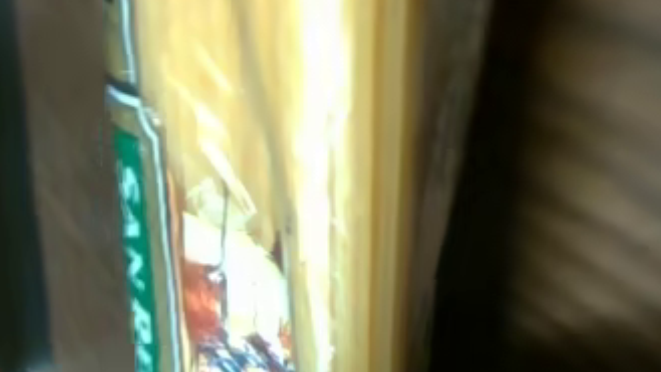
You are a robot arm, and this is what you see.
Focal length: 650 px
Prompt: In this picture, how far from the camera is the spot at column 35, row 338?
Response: 41.4 cm

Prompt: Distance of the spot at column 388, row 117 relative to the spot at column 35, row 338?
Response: 41.1 cm

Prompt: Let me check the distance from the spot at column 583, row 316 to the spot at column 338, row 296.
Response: 3.5 cm

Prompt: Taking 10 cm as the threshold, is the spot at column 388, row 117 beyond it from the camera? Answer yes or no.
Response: no

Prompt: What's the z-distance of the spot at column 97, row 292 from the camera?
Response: 27.2 cm

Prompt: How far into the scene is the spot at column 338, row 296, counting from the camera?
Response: 7.1 cm

